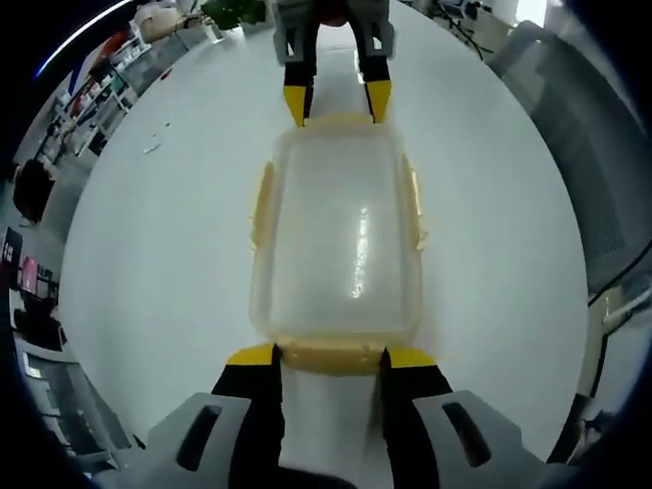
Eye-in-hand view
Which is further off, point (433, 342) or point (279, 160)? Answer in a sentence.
Point (279, 160) is further.
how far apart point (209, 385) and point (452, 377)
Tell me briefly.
Close to 19 cm.
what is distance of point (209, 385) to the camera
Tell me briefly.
Looks like 13 cm.
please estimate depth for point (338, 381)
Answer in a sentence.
That's 12 cm.
